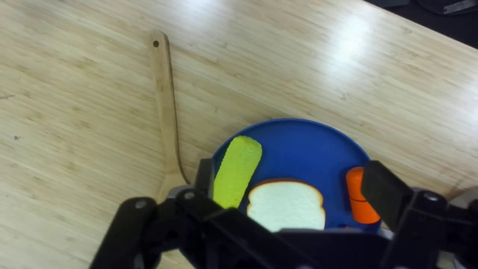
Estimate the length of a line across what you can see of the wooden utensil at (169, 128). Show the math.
Actual size ≈ 20.8 cm
Edge pixels: (163, 33), (173, 187)
Size in the image = √((173 − 163)² + (187 − 33)²) = 154 px
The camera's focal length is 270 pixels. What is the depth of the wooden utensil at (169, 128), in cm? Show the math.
Distance = focal length × actual size / size in the image = 270 × 20.8 / 154 = 36.5 cm
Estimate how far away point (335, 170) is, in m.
0.37
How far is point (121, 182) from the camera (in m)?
0.41
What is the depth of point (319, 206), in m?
0.37
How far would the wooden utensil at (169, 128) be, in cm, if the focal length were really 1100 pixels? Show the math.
Distance = focal length × actual size / size in the image = 1100 × 20.8 / 154 = 148.6 cm
